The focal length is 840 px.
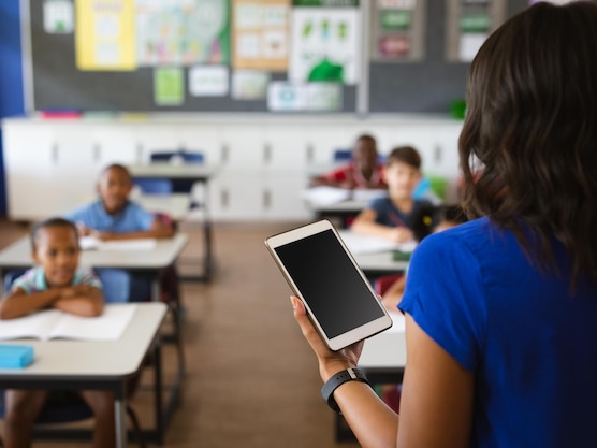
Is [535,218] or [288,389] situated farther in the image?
[288,389]

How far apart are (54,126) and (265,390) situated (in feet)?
14.1

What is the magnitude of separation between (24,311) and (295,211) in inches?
196

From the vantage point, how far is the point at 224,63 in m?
7.51

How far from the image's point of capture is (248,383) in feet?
12.7

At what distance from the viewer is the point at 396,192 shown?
3969 millimetres

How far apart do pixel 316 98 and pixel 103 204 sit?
3847 millimetres

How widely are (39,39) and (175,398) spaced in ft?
15.9

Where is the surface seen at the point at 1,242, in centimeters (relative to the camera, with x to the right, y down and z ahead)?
(-239, 15, 675)

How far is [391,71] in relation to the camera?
24.6ft

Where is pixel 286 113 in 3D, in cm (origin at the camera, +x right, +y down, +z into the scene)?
(-11, -100, 759)

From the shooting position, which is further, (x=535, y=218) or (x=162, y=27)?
(x=162, y=27)

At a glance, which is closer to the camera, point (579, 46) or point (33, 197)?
point (579, 46)

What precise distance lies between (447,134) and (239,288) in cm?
270

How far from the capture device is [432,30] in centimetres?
747

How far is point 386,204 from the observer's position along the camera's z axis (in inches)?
157

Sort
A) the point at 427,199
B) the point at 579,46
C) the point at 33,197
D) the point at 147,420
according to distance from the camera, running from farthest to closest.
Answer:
1. the point at 33,197
2. the point at 427,199
3. the point at 147,420
4. the point at 579,46

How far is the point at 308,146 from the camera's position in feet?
24.1

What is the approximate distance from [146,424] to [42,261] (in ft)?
3.13

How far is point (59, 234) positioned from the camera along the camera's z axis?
9.00ft

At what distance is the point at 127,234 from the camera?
3.83 meters

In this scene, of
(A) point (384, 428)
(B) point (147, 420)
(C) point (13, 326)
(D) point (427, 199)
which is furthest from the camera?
(D) point (427, 199)

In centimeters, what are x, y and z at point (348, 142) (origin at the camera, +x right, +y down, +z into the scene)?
(43, -71, 734)
